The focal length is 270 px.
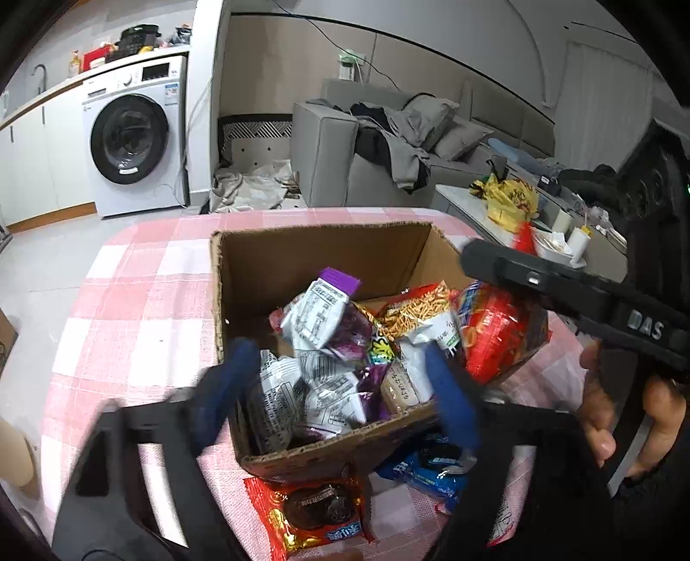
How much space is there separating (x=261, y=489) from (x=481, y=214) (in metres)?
1.393

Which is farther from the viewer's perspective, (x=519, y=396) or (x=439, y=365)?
(x=519, y=396)

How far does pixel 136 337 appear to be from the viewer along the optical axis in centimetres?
26.8

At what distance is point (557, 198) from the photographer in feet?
4.586

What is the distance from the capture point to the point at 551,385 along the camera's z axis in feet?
0.983

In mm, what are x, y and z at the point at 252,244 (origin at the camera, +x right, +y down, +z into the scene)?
(-88, -28, 261)

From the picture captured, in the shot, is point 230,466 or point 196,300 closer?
point 230,466

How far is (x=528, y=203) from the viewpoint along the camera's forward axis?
113.5 cm

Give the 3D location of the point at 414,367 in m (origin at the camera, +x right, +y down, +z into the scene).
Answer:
(0.069, 0.087, 0.222)

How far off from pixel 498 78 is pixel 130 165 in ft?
12.594

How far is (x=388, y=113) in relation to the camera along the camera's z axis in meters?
1.958

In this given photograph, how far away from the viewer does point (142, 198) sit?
4.966ft

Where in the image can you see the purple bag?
[345,341]

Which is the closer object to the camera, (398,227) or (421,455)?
(421,455)

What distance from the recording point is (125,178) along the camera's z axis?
52.51 inches

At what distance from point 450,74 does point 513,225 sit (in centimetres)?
210.7

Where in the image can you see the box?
(302, 268)

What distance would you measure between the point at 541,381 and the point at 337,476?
351 millimetres

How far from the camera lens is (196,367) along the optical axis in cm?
26.4
